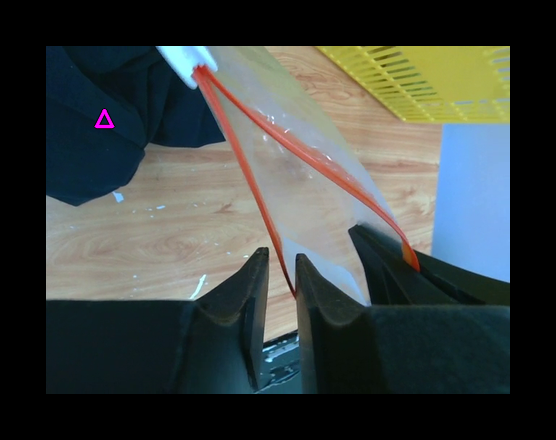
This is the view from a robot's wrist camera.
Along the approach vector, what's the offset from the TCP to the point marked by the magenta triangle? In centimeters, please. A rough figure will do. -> about 9 centimeters
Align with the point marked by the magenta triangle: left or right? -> left
